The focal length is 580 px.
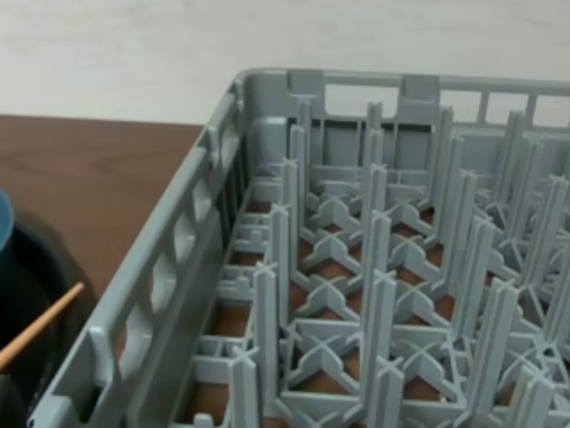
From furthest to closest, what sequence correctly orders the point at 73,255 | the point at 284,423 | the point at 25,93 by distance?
the point at 25,93, the point at 73,255, the point at 284,423

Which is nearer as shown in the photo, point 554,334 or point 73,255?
point 554,334

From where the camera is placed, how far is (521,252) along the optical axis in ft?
1.312

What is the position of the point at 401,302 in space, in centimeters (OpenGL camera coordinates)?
(7.2, -5.4, -34.8)

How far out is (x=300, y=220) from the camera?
0.413 meters

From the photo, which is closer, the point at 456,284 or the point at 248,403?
the point at 248,403

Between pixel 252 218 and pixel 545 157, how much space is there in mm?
233

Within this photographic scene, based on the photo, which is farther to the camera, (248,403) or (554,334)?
(554,334)

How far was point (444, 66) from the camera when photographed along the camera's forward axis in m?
0.561

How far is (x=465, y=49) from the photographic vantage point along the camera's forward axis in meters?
0.550

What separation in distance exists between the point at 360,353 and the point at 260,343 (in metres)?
0.064

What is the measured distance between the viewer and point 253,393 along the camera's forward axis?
224 millimetres

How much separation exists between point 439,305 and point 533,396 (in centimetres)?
15.2

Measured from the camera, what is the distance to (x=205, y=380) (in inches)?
12.40

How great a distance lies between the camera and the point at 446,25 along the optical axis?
1.778 feet

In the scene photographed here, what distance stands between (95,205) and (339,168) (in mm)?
202

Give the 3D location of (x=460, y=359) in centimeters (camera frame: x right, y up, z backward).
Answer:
(9.6, -7.9, -30.9)

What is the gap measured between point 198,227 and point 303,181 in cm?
13.5

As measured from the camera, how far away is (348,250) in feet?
1.320

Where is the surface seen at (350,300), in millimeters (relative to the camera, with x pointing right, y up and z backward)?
(42, -54, -362)

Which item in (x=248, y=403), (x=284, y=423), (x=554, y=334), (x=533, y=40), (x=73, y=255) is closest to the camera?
(x=248, y=403)

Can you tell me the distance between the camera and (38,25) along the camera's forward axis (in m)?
0.597

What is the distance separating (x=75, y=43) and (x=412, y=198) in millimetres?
380
